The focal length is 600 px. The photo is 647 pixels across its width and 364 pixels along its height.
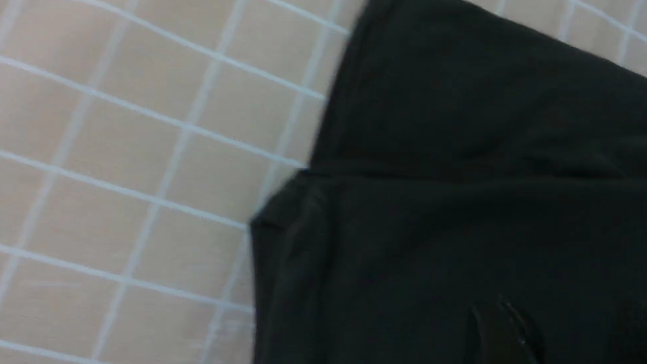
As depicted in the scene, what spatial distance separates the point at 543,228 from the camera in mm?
334

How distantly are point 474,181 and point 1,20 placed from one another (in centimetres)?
25.0

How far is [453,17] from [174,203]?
0.631 feet

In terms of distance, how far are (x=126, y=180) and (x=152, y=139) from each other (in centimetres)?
2.4

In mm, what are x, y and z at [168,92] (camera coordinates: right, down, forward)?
(-78, -45, 304)

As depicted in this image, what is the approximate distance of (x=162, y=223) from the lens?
0.296 m

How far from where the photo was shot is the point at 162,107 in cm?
30.3

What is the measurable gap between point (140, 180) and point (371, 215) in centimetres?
11.6

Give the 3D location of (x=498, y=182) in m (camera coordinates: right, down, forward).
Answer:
(0.097, 0.000, 0.328)

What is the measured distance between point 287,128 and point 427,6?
11.1 cm

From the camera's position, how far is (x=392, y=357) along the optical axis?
0.994 feet

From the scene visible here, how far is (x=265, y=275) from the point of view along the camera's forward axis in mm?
298

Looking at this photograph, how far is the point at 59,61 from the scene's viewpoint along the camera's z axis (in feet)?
0.953

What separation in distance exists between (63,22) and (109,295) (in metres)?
0.132

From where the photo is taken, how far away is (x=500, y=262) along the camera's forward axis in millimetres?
327

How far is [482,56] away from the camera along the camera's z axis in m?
0.357

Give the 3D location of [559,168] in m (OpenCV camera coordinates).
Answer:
(0.136, -0.008, 0.343)

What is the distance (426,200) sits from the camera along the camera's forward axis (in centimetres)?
31.5
